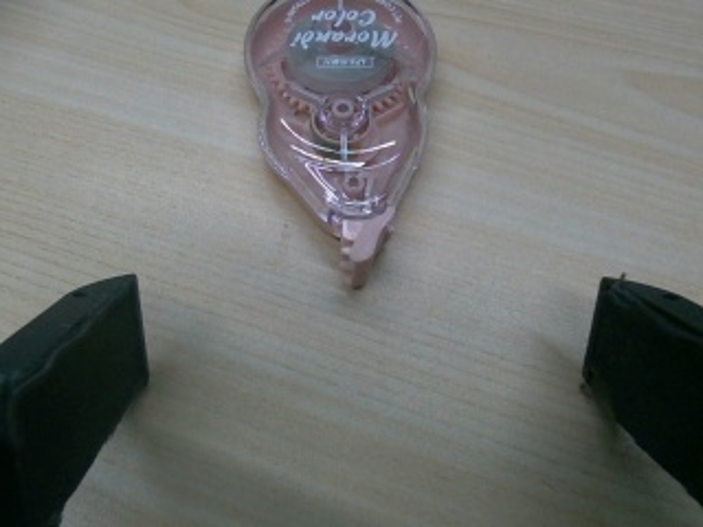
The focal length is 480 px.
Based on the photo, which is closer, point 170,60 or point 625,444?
point 625,444

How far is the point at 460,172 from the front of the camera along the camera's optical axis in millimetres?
127

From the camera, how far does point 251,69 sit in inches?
5.01

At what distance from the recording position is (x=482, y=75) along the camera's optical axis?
0.471ft

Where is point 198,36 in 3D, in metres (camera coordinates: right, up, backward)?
(-0.048, 0.071, -0.146)

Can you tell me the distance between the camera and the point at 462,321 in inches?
4.24

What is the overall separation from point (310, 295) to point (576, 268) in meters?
0.063

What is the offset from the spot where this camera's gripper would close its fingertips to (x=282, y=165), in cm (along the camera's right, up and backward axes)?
(-1.8, 3.0, -0.1)

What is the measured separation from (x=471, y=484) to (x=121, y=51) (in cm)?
15.0

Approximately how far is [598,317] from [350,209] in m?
0.053

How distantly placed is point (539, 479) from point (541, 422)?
11 millimetres

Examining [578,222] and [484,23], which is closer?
[578,222]

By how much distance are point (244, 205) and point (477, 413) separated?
0.236ft

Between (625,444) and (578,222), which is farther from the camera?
(578,222)

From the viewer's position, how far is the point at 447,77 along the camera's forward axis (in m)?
0.143

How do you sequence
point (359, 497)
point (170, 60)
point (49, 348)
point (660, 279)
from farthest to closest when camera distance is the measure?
point (170, 60) → point (660, 279) → point (359, 497) → point (49, 348)

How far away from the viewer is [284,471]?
0.092 m

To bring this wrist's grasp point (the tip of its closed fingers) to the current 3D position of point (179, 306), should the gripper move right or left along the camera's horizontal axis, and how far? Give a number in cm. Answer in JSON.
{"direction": "left", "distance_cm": 4.1}

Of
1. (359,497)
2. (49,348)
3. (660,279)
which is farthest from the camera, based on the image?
(660,279)

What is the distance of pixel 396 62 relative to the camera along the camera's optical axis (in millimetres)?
125

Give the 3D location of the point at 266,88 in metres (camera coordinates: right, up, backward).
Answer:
(-0.022, 0.045, -0.123)

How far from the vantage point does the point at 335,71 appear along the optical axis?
122 mm

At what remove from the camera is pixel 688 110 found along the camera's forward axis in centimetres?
14.1

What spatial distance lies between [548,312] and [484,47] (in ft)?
0.286

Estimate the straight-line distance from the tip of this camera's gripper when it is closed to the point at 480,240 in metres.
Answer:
0.032

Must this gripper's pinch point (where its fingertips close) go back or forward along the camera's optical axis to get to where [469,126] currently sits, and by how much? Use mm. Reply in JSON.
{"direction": "forward", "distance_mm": 21}

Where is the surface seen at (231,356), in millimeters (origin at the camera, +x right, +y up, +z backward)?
(-26, -20, -101)
